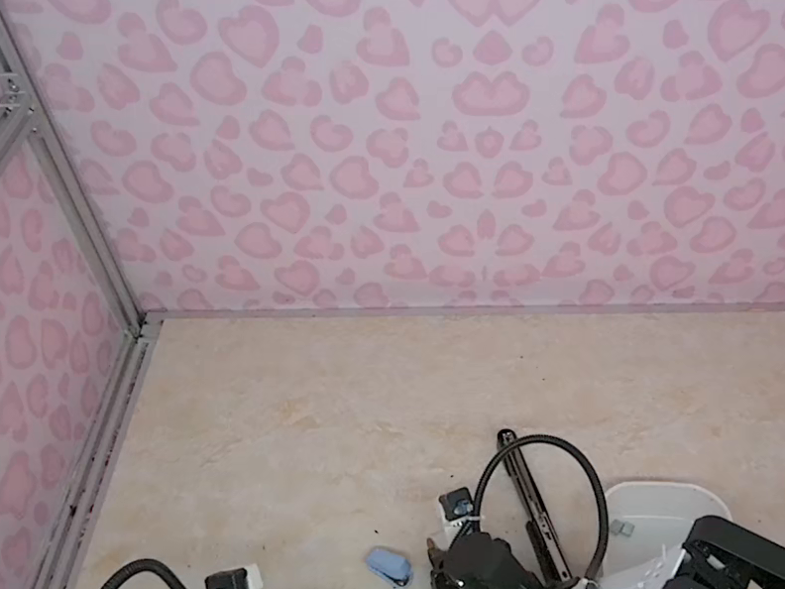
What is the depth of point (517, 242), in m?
1.164
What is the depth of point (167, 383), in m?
1.163
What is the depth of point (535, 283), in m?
1.231
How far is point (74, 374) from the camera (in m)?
1.113
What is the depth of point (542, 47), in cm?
94.5
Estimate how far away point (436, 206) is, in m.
1.117
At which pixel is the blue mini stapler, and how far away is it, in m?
(395, 569), 0.915 m
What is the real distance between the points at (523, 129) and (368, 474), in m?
0.524
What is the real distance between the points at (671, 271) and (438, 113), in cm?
47.0
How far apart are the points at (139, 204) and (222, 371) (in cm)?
27.6
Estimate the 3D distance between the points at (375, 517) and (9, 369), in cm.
50.7
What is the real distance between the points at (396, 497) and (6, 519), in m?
0.500
